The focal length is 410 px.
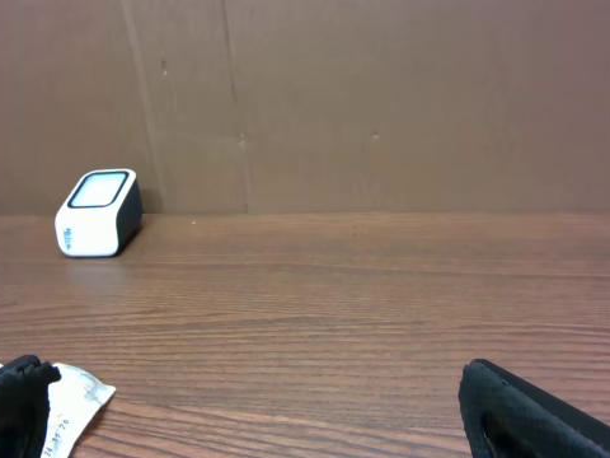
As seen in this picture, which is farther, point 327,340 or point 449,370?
point 327,340

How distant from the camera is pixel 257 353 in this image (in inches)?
14.38

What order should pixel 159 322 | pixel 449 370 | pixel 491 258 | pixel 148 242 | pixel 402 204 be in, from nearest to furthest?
pixel 449 370
pixel 159 322
pixel 491 258
pixel 148 242
pixel 402 204

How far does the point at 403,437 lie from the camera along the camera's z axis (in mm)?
287

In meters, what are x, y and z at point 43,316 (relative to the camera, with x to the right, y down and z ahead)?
(-0.286, 0.096, 0.424)

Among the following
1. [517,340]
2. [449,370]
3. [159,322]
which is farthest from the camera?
[159,322]

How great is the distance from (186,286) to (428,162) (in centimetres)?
37.3

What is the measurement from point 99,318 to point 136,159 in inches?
12.33

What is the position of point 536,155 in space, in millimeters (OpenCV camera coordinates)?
(308, -98, 579)

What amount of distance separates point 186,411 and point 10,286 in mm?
335

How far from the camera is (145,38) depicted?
0.56 metres

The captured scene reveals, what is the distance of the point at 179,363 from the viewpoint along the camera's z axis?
0.36 meters

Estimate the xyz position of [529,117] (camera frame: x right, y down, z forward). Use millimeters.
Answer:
(287, -144, 559)

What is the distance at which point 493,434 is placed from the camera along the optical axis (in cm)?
8.7

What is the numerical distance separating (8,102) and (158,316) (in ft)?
1.62

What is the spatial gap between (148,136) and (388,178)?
14.68 inches

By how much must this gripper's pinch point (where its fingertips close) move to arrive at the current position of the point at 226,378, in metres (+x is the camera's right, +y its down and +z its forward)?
(-0.056, 0.090, 0.245)

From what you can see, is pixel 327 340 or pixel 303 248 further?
pixel 303 248

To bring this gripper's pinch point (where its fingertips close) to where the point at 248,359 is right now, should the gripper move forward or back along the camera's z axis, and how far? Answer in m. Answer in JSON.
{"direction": "forward", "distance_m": 0.264}

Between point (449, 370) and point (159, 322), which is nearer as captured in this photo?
point (449, 370)

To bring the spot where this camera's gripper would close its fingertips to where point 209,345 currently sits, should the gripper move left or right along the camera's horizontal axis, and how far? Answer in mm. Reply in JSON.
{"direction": "left", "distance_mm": 80}

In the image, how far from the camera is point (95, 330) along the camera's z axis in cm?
40.1

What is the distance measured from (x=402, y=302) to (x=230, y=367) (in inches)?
7.27

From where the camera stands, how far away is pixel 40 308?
43.7 centimetres

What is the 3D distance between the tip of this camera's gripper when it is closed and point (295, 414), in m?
0.23

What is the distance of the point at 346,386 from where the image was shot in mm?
330

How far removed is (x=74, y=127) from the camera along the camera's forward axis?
0.63m
